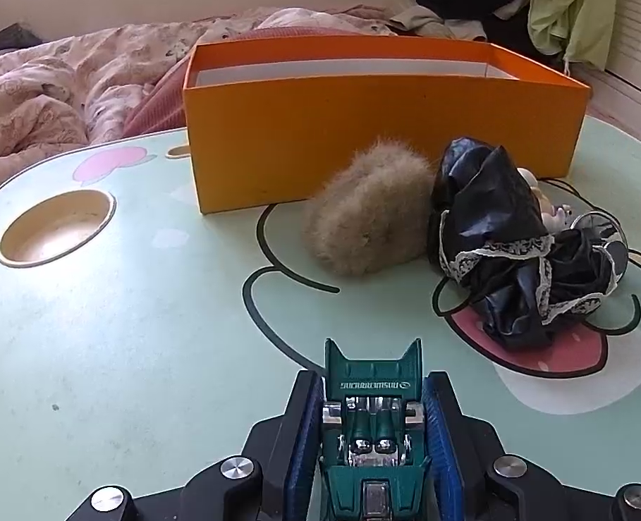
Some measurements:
[INFO] extra depth of the spot at 457,391 over the green toy car at pixel 371,480: 4.0cm
[INFO] farther of the spot at 29,490 and the spot at 546,498: the spot at 29,490
[INFO] the spot at 144,117 or the spot at 304,298 in front: the spot at 304,298
[INFO] camera depth of the spot at 309,192: 21.9cm
